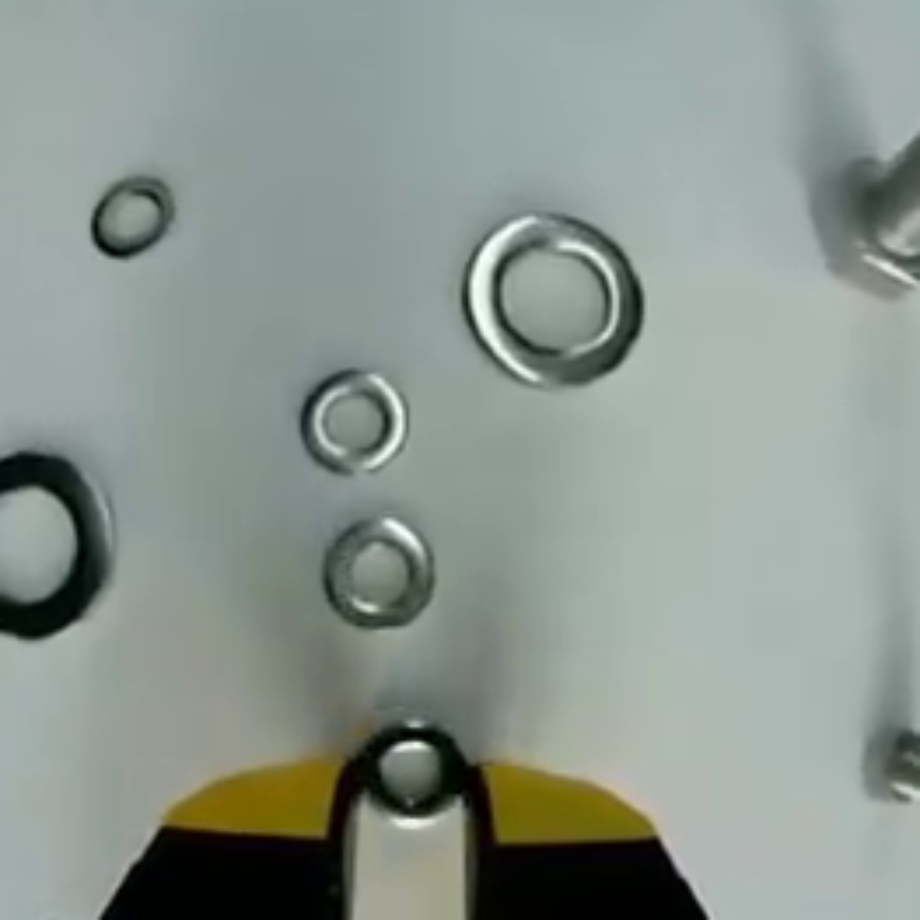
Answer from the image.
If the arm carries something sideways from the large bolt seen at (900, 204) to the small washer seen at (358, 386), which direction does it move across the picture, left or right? Left.
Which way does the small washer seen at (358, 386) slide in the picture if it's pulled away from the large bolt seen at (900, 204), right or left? Left.
